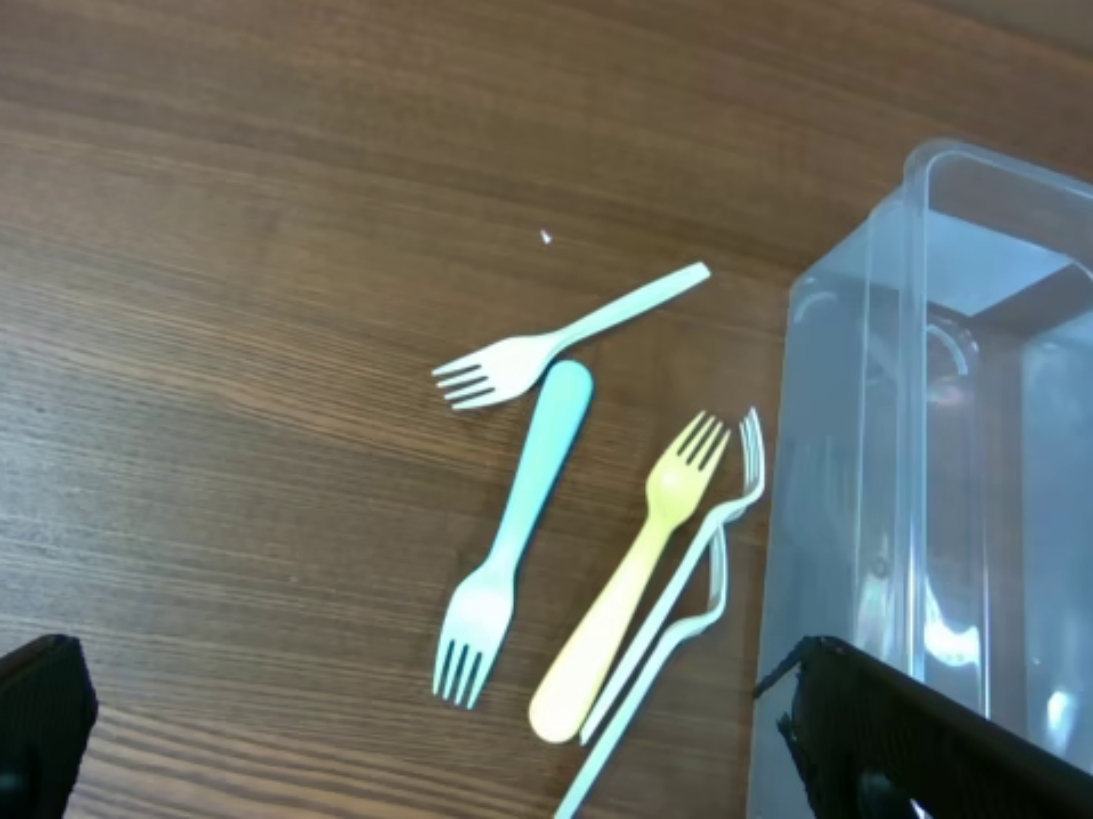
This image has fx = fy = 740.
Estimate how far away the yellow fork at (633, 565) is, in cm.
33.6
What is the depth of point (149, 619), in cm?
28.3
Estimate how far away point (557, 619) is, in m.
0.310
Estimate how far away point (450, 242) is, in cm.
35.9
